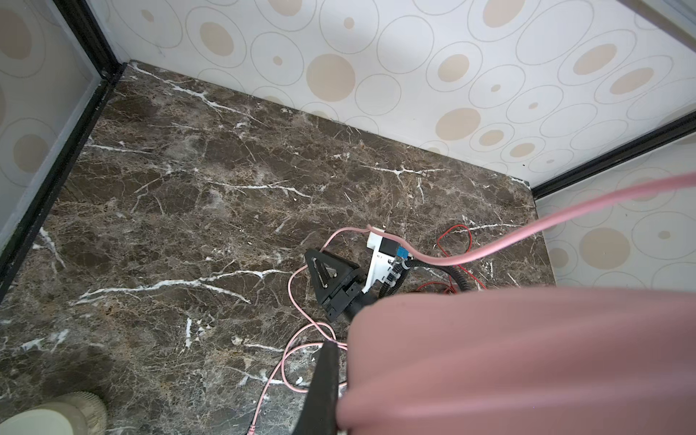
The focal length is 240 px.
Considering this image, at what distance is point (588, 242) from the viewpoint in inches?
27.14

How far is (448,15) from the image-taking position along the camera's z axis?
40.7 cm

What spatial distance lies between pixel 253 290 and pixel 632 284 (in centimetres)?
88.1

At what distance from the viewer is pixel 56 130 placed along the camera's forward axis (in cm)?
43.0

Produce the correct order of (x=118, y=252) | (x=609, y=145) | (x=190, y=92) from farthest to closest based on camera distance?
1. (x=609, y=145)
2. (x=190, y=92)
3. (x=118, y=252)

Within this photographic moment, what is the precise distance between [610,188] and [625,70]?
1.085ft

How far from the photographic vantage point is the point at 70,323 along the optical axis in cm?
33.5

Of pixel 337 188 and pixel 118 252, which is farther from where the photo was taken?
pixel 337 188

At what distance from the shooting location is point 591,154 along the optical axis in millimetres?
675

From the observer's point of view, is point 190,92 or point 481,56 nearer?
point 481,56

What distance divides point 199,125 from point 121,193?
0.178m

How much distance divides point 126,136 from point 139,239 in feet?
0.609

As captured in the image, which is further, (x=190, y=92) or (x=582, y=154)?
(x=582, y=154)

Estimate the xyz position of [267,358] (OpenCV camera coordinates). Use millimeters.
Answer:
(-125, 214, 397)

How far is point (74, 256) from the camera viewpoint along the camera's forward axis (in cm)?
35.9

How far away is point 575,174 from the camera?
725 mm

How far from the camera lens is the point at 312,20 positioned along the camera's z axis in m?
0.425

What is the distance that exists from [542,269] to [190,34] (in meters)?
0.985

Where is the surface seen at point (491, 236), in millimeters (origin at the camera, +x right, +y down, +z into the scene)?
(396, 48, 658)

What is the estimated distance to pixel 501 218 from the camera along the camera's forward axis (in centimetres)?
69.7

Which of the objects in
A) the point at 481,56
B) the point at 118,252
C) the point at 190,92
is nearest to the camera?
the point at 118,252

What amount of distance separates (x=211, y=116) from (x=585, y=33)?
2.302ft

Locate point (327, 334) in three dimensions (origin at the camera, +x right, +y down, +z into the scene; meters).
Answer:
(-0.032, 0.197, 0.439)
